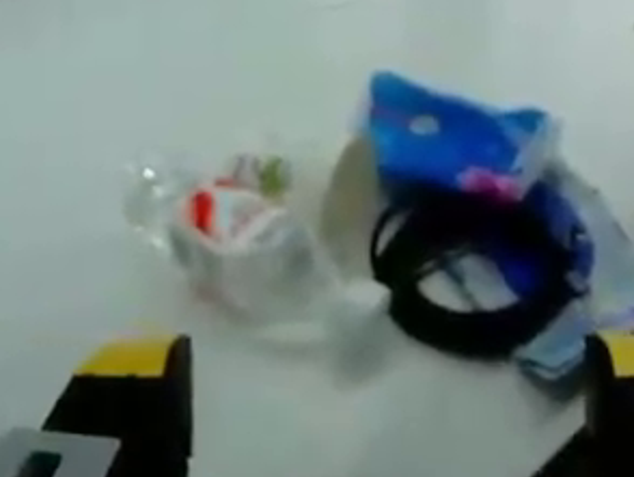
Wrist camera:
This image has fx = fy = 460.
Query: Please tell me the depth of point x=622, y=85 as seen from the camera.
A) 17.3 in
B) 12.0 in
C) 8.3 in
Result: A) 17.3 in
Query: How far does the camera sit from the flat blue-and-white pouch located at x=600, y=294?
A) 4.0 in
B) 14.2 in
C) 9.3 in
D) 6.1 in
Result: C) 9.3 in
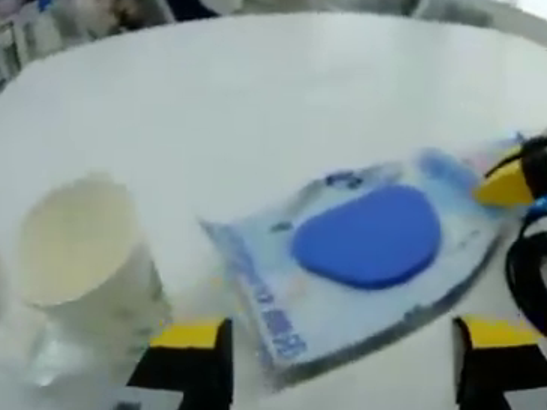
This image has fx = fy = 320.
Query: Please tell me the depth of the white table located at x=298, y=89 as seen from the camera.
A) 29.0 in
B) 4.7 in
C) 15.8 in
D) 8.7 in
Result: C) 15.8 in
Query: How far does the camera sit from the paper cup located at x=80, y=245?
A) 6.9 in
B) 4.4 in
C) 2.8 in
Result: B) 4.4 in
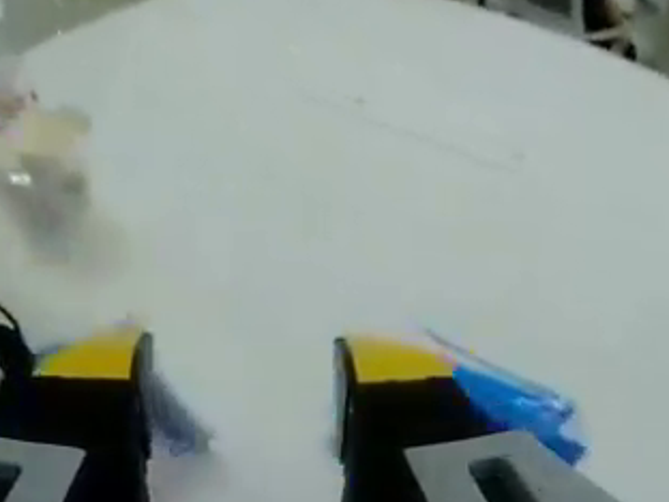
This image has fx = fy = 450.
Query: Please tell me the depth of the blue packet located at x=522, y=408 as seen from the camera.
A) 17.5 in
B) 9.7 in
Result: B) 9.7 in
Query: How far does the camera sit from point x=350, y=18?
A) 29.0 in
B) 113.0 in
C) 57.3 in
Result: A) 29.0 in
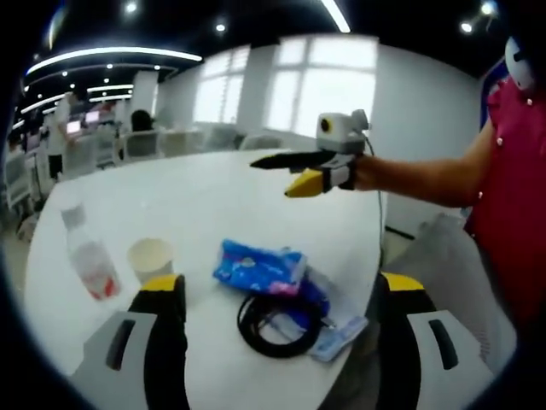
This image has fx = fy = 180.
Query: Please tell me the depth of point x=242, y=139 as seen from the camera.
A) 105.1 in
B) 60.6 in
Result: A) 105.1 in
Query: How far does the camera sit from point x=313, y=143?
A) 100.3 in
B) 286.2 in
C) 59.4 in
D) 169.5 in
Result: A) 100.3 in
